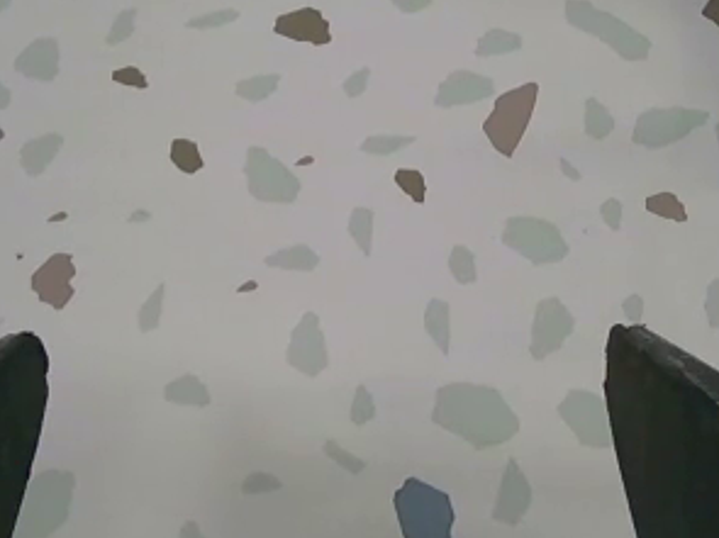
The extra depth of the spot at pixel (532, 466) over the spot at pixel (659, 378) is 9.0 centimetres.
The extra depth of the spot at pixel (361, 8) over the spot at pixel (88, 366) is 5.5 centimetres.
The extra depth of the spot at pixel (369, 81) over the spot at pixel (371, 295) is 3.7 centimetres.
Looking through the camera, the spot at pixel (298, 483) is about 21.8 centimetres away.
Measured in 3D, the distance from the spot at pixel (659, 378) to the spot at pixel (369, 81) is 17.3 centimetres.
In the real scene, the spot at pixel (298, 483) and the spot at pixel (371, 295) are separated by 5.0 centimetres, point to point.
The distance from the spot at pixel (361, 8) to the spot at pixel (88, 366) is 13.7 centimetres.
